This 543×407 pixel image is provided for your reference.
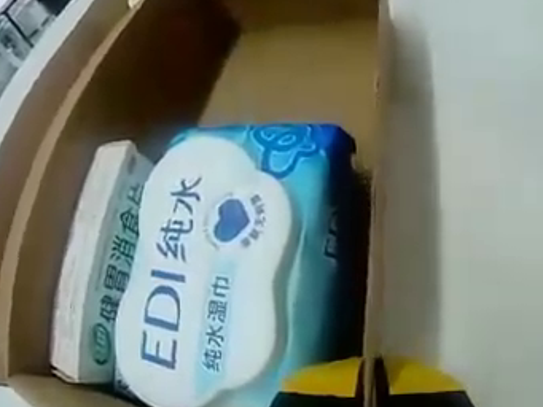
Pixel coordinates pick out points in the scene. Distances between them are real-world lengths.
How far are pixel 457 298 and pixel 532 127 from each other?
115 millimetres

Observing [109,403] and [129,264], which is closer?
[109,403]

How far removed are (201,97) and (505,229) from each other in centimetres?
22.3

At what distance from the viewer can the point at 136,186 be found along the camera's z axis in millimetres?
163

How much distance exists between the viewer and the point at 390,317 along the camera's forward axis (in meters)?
0.144

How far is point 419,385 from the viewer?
7.3 cm

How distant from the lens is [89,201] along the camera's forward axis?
15.3cm

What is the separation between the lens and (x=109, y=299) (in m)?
0.142

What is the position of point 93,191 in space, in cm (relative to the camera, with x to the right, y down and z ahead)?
(-9.2, -0.6, 15.4)

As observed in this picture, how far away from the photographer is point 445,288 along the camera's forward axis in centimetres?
14.0

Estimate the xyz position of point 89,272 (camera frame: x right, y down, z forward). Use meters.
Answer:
(-0.085, 0.029, 0.136)

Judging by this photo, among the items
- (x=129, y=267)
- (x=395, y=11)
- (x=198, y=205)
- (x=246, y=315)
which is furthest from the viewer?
(x=395, y=11)

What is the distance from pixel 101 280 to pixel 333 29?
0.232 m

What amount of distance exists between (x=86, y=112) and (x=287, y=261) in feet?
0.450

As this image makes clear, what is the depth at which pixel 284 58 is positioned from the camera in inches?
9.41

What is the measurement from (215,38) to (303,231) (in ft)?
0.690

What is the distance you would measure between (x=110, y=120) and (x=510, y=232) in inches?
8.87

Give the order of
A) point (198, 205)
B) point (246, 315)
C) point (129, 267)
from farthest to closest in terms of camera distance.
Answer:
point (129, 267)
point (198, 205)
point (246, 315)

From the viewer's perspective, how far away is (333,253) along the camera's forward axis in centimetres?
12.6

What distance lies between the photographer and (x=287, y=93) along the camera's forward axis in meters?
0.221

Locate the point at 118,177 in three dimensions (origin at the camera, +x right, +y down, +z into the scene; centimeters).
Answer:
(-7.6, -1.3, 15.3)

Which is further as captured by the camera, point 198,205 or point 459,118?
point 459,118

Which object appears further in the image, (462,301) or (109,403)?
(462,301)
